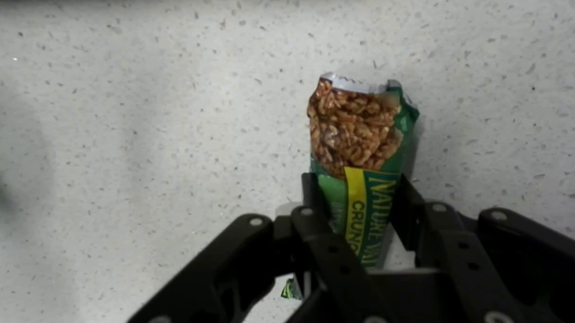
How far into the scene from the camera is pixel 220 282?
3.77 inches

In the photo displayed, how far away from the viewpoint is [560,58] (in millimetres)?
144

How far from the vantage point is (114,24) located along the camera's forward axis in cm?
17.1

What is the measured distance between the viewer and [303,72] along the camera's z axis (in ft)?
0.538

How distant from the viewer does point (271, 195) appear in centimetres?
19.1

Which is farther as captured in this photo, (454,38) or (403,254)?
(403,254)

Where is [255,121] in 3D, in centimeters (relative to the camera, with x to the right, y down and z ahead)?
(-1.6, -2.0, 17.7)

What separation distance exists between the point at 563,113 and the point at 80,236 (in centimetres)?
27.5

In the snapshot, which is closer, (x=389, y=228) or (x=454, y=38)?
(x=454, y=38)

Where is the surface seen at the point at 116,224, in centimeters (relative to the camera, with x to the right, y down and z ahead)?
(-10.6, 3.9, 21.6)

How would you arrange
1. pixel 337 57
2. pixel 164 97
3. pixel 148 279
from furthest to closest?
pixel 148 279 > pixel 164 97 > pixel 337 57

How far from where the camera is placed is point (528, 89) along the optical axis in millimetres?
150

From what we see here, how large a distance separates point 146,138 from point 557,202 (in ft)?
0.698

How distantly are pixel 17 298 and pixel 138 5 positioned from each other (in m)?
0.234

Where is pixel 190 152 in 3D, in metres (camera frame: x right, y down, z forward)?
(-0.053, -0.005, 0.189)

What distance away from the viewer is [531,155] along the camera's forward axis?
160 millimetres

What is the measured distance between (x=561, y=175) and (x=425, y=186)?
0.061 meters

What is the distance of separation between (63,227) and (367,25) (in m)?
0.220

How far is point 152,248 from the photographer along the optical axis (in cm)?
21.8

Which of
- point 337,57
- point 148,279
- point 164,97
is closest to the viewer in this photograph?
point 337,57

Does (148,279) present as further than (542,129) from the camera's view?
Yes

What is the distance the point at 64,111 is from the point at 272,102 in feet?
0.390

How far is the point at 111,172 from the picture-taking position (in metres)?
0.203
